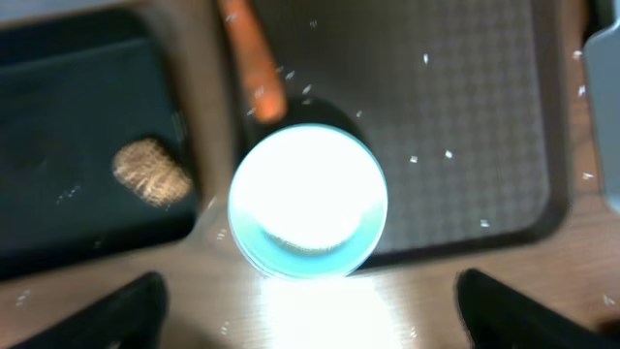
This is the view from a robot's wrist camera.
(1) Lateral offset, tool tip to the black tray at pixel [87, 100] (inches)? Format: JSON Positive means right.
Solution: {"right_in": -7.7}
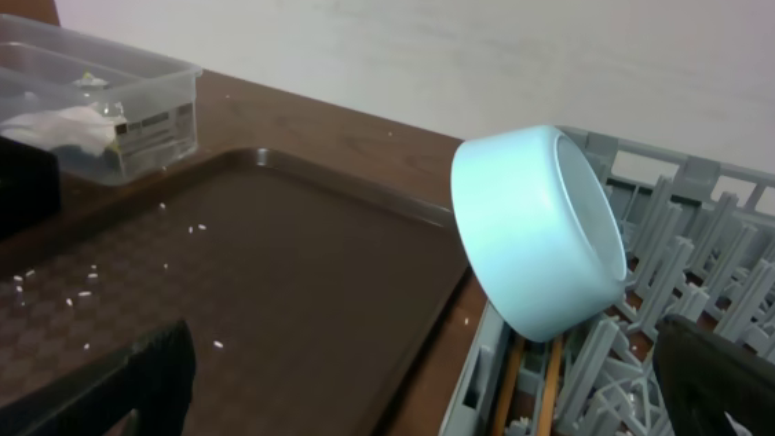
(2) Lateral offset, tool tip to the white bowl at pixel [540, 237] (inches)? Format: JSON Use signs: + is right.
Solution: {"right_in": 1.9}
